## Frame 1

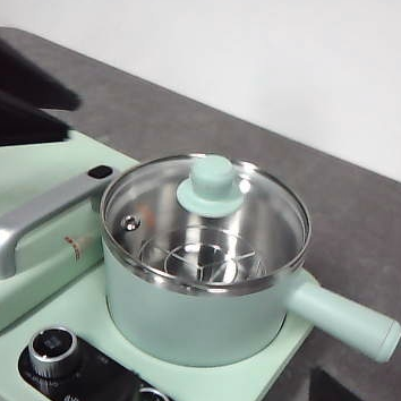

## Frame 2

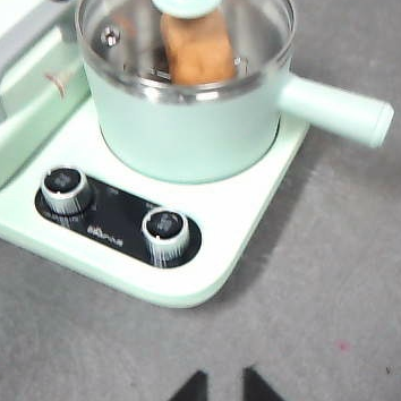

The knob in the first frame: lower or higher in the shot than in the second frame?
lower
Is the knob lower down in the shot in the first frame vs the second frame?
yes
